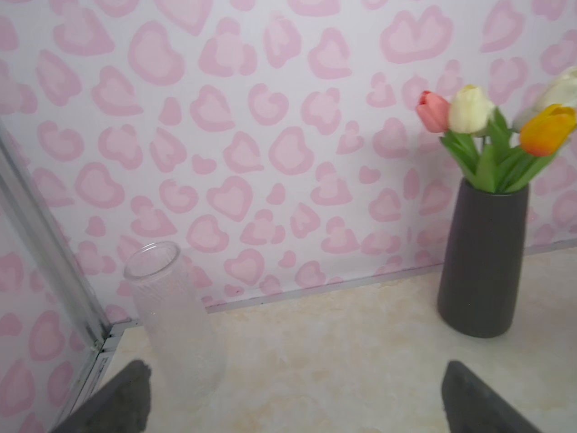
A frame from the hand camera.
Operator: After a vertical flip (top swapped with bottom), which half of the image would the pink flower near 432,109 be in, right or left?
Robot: right
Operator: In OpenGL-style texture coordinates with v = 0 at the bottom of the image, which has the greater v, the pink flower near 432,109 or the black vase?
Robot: the pink flower
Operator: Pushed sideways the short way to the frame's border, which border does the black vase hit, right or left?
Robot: right
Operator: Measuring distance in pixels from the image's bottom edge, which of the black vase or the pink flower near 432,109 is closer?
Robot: the black vase
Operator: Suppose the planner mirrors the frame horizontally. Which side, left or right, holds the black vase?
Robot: left
